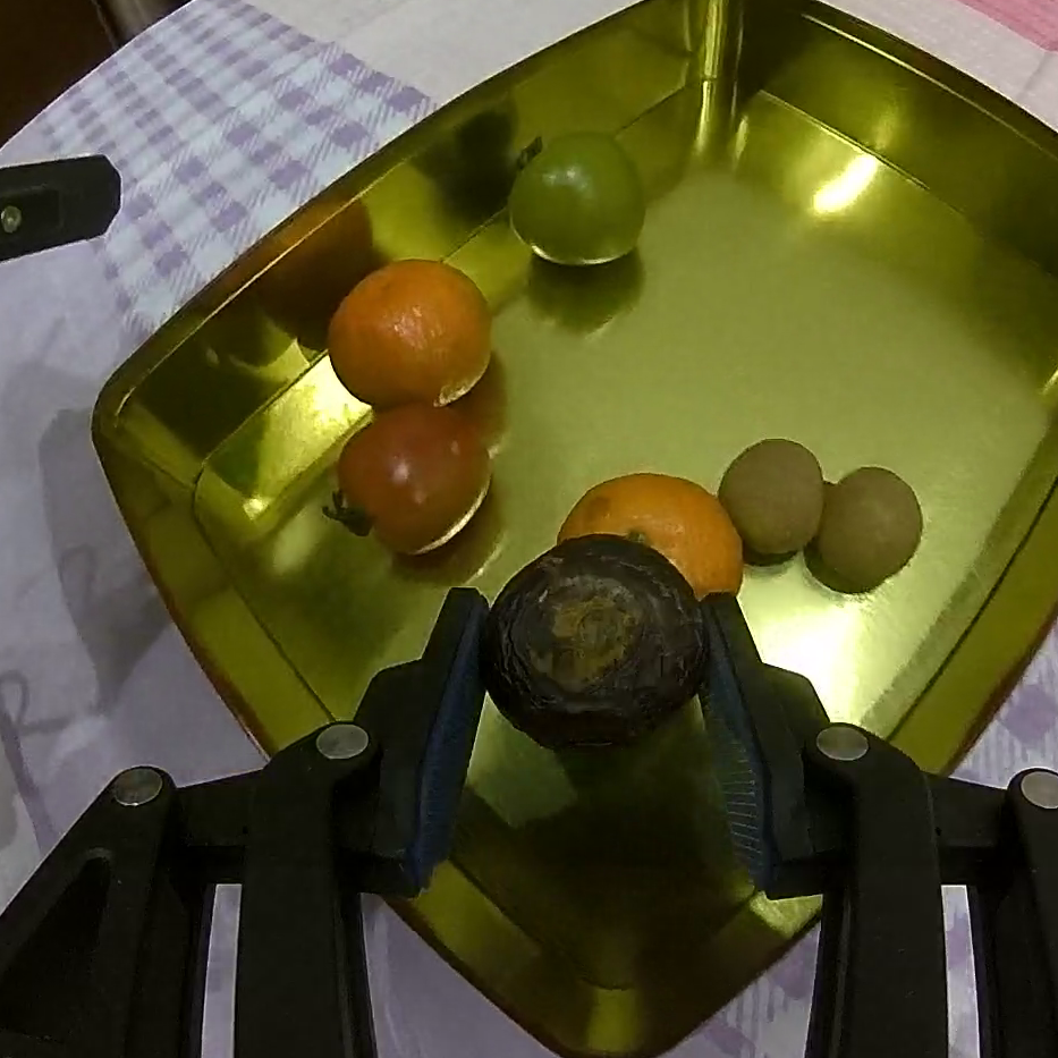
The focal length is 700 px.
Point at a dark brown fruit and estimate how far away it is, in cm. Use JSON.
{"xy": [594, 645], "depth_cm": 10.3}
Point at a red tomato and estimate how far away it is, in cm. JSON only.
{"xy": [417, 466], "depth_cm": 14.5}
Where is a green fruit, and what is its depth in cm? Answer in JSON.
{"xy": [575, 201], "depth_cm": 17.5}
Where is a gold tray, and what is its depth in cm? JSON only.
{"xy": [878, 267], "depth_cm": 19.3}
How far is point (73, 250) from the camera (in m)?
0.231
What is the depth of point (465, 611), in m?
0.109
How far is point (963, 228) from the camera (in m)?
0.198
